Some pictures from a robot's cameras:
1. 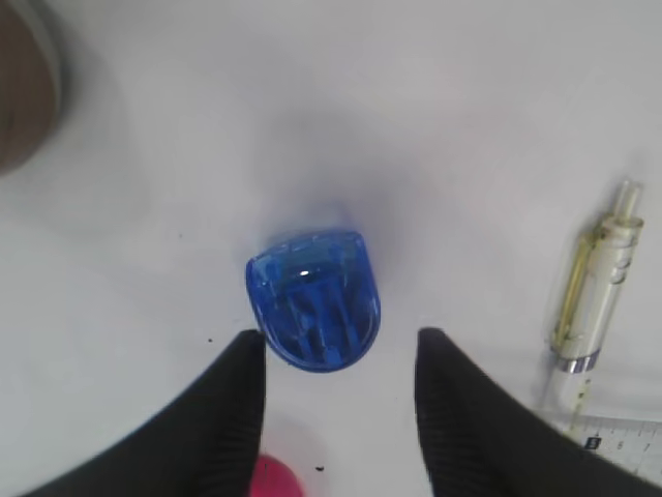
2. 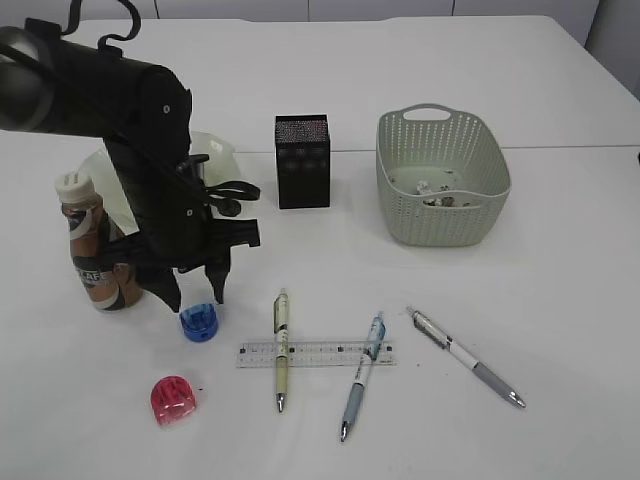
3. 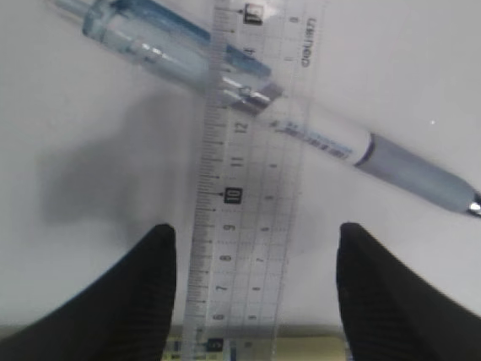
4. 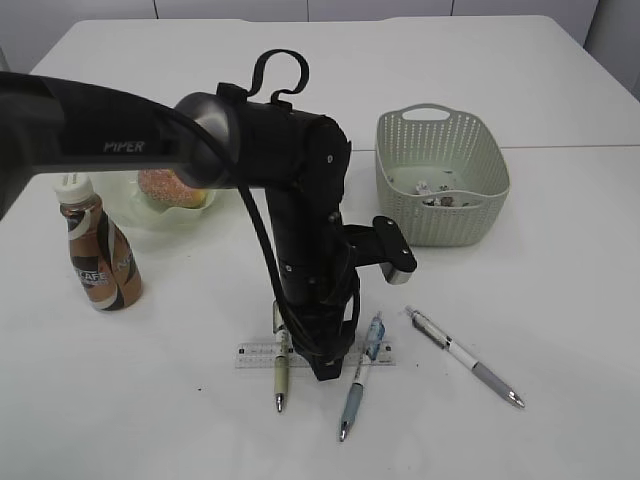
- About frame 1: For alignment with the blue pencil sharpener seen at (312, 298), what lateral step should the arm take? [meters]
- 0.008 m to the left, more or less.
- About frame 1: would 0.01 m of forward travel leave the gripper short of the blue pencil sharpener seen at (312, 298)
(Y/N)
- Y
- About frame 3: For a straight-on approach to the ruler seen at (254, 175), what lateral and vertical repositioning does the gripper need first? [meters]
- 0.001 m to the left and 0.019 m up, roughly.
